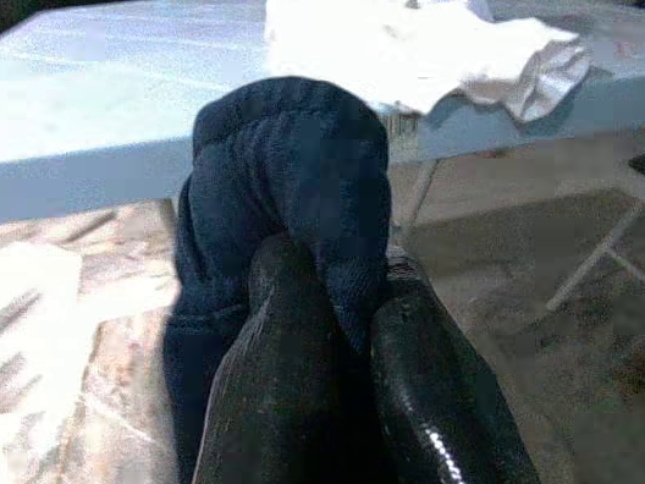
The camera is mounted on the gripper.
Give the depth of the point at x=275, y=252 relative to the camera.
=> 7.9 cm
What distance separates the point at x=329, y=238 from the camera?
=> 7.2 cm
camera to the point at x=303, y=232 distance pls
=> 7.7 cm
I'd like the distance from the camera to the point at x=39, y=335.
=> 115.0 cm
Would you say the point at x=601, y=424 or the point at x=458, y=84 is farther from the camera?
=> the point at x=601, y=424
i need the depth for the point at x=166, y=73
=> 44.3 cm
